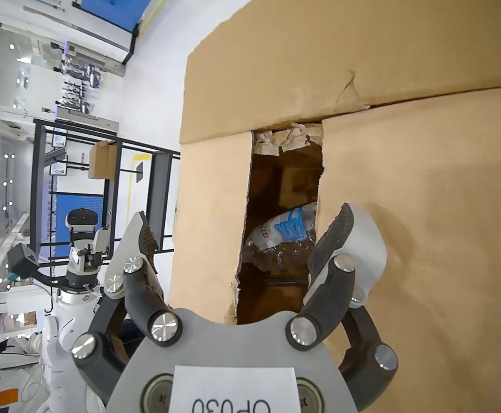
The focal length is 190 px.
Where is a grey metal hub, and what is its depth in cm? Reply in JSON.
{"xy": [164, 327], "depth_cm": 5.5}
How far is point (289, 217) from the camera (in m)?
0.253
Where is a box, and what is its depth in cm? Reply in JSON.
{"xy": [103, 154], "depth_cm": 104.7}
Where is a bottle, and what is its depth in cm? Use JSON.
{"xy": [263, 250], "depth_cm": 29.1}
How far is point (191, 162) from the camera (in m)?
0.223
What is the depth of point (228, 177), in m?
0.177
